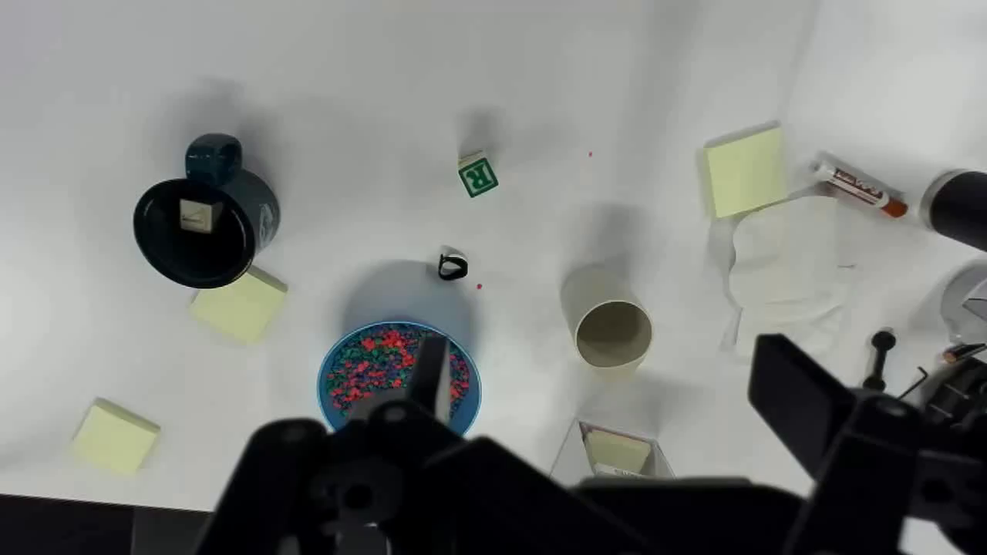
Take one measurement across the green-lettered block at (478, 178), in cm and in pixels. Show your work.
Physical size ~ 3.9 cm
Edge pixels: (468, 155), (484, 192)
Size in pixels = sqrt((484 - 468)**2 + (192 - 155)**2) = 40 px
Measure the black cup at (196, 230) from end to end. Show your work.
Physical size ~ 12.7 cm
Edge pixels: (159, 270), (250, 173)
Size in pixels = sqrt((250 - 159)**2 + (270 - 173)**2) = 133 px
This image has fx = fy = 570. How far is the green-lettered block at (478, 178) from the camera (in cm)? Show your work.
Depth = focal length * physical size / size in pixels = 570 * 3.9 / 40 = 55.6 cm
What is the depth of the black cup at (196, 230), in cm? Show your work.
Depth = focal length * physical size / size in pixels = 570 * 12.7 / 133 = 54.4 cm
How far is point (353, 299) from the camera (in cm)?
64.5
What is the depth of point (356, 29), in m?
0.536
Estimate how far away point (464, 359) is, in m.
0.639
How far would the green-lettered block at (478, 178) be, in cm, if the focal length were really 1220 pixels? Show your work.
Depth = focal length * physical size / size in pixels = 1220 * 3.9 / 40 = 119.0 cm
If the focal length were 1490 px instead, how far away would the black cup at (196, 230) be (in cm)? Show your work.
Depth = focal length * physical size / size in pixels = 1490 * 12.7 / 133 = 142.3 cm
